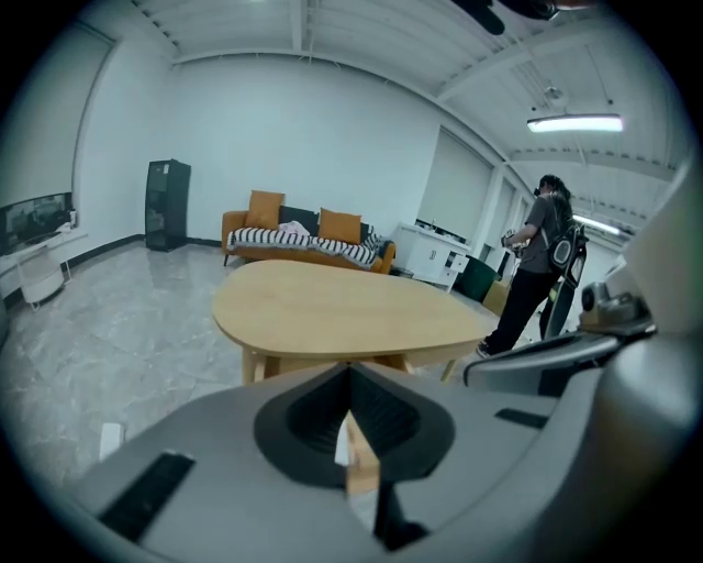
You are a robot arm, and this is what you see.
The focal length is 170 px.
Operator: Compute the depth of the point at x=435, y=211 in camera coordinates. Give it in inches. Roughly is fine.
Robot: approx. 97 inches
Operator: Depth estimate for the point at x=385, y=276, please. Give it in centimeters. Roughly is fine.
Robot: approx. 82 centimeters
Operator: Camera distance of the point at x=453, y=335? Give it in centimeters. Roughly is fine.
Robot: approx. 44 centimeters
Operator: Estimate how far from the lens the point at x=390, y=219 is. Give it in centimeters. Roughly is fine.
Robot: approx. 221 centimeters
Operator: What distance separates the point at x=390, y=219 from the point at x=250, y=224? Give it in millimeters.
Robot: approx. 1759 millimeters
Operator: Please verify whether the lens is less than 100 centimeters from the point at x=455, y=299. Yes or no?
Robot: yes
